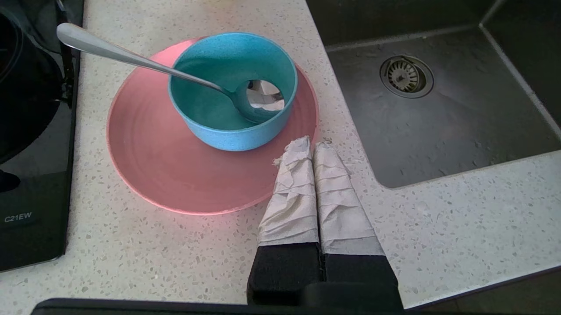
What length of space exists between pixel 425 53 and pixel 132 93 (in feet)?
2.12

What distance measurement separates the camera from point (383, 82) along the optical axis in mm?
626

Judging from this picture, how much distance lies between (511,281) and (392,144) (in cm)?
33.2

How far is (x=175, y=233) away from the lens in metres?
0.25

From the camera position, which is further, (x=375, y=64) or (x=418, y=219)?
(x=375, y=64)

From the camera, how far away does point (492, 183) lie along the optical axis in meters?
0.29

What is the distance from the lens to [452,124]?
57.7cm

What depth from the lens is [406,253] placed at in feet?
0.85

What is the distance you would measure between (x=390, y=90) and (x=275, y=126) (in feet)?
1.51

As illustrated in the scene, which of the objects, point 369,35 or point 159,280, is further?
point 369,35

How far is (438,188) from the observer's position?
28.7 centimetres

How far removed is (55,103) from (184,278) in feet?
0.77

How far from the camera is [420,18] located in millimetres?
639

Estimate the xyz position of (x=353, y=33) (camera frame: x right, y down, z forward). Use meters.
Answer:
(0.166, -0.286, 0.639)

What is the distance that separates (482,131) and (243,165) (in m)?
0.54

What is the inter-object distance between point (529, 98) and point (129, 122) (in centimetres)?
76.1

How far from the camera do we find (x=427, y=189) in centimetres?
28.6

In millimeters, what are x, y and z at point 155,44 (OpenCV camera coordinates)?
(-153, -142, 346)

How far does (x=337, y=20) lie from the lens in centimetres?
59.7

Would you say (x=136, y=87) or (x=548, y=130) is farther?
(x=548, y=130)

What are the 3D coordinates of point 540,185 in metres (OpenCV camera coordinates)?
(0.267, 0.026, 0.288)
